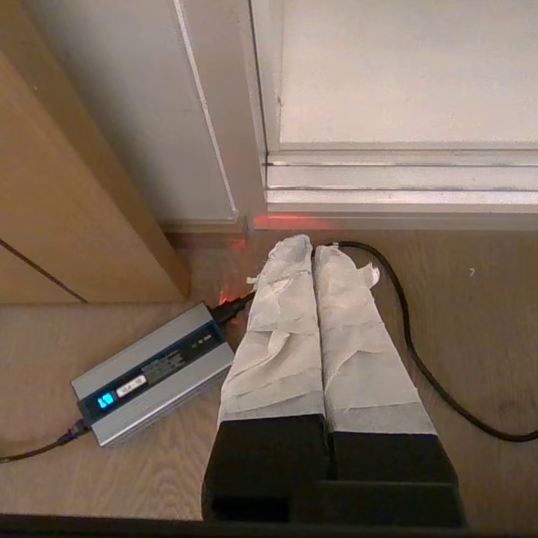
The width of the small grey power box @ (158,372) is 0.105 meters.
